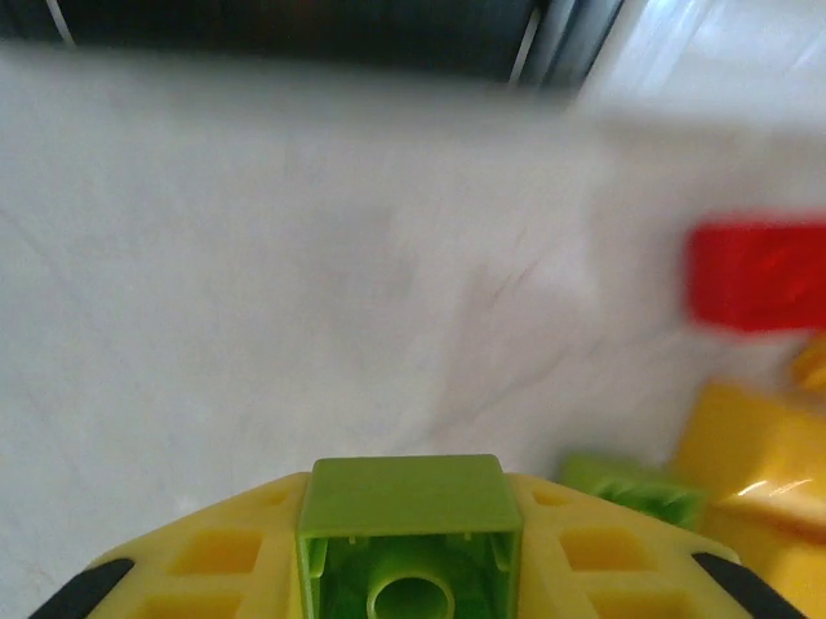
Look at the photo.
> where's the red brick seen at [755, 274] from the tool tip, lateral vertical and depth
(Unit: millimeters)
91 right, 23 up, 54 forward
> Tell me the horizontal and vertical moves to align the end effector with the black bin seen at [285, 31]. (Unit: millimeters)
24 left, 78 up
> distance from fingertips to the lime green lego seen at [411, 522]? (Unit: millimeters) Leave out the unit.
21
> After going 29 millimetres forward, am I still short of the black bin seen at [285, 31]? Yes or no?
Yes
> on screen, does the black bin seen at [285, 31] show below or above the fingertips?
Above
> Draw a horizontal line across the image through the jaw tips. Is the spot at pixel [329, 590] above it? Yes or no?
No
